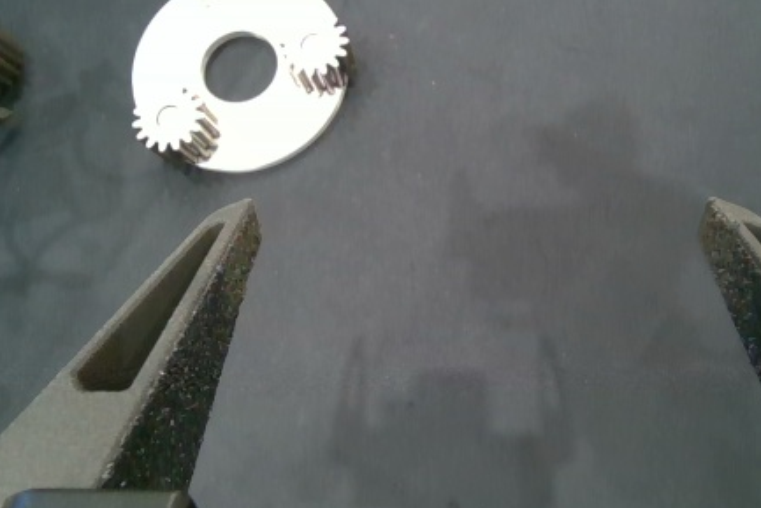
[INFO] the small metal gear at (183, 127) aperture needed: 4.0 cm
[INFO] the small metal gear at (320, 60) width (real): 3.8 cm
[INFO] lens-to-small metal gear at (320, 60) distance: 34.1 cm
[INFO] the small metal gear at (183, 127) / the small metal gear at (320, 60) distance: 8.8 cm
